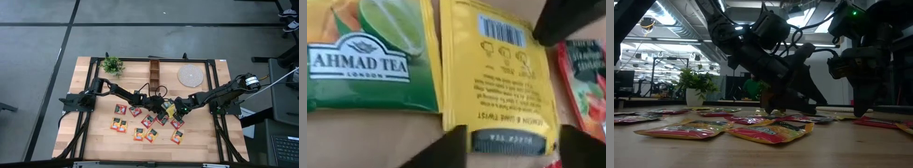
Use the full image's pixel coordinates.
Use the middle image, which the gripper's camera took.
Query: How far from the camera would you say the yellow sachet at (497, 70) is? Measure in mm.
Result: 135 mm
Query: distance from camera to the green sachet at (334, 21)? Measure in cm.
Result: 10.2 cm
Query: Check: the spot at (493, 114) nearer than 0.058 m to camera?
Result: No
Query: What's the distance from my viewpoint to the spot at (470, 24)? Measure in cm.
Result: 13.6 cm
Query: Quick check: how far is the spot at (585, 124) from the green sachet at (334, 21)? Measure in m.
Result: 0.135 m
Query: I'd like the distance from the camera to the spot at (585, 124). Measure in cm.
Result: 16.0 cm
